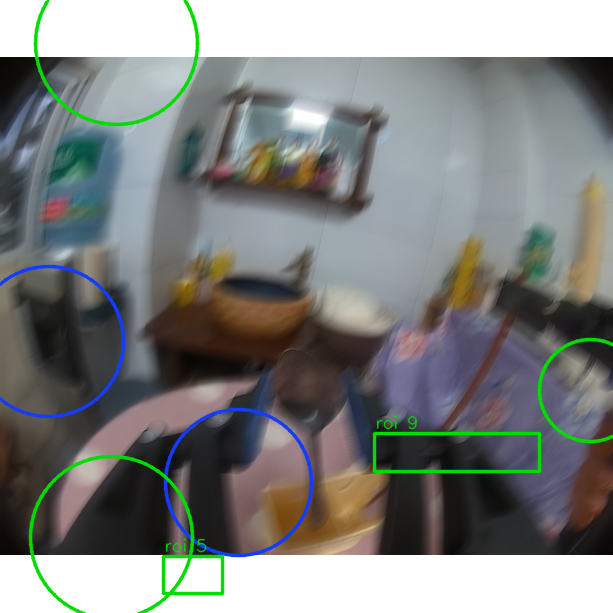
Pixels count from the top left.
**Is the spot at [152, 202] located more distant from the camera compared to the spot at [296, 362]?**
Yep.

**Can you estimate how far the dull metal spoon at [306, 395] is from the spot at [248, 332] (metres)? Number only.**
0.664

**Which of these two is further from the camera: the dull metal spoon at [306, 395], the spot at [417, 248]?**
spot at [417, 248]

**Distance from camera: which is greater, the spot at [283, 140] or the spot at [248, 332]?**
spot at [283, 140]

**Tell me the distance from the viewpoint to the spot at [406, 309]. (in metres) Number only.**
1.234

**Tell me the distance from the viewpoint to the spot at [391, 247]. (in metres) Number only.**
1.105

